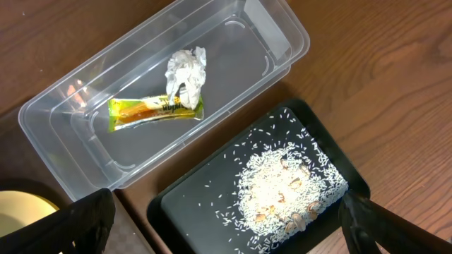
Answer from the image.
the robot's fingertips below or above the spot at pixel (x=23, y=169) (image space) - below
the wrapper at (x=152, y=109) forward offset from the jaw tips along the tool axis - 9 inches
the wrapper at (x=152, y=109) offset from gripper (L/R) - 4 inches to the left
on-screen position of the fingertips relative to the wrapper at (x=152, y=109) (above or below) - below
